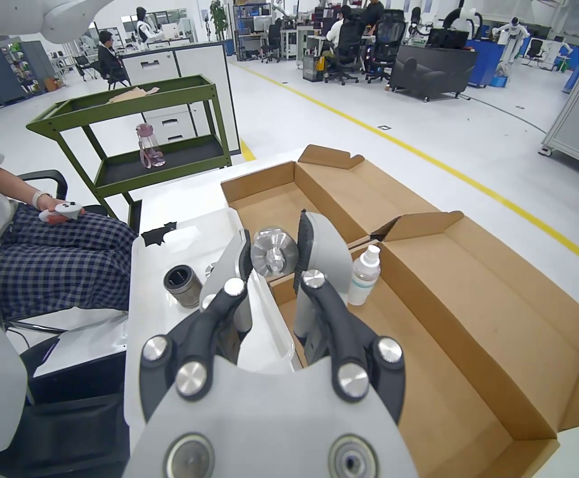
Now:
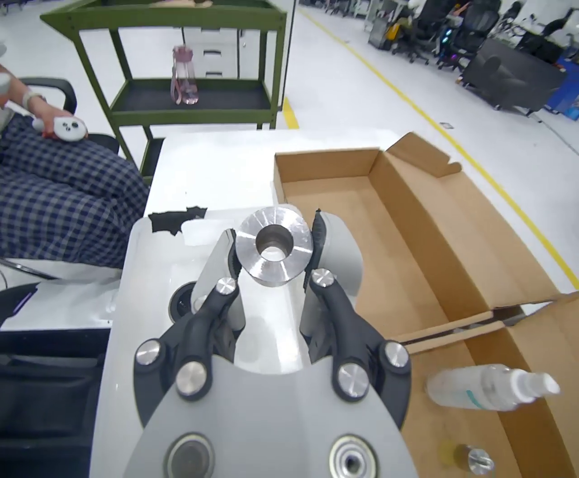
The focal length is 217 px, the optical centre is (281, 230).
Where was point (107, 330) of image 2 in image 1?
[124, 353]
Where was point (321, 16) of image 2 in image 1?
[259, 66]
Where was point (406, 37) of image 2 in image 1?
[333, 65]
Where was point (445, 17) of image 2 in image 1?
[361, 39]
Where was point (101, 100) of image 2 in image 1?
[85, 180]
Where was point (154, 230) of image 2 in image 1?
[146, 244]
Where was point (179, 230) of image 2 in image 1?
[162, 241]
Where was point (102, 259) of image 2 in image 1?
[110, 300]
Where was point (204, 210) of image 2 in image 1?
[175, 223]
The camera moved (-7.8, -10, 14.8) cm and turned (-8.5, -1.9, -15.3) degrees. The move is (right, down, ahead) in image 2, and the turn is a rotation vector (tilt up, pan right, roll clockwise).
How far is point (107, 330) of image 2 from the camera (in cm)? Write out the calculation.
Same point in image 1: (124, 353)
Lens distortion: too large to triangulate
Depth by eye ≈ 46.8 cm
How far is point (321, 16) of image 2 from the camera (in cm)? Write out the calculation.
Same point in image 1: (259, 66)
Lens distortion: too large to triangulate
Depth by eye ≈ 448.2 cm
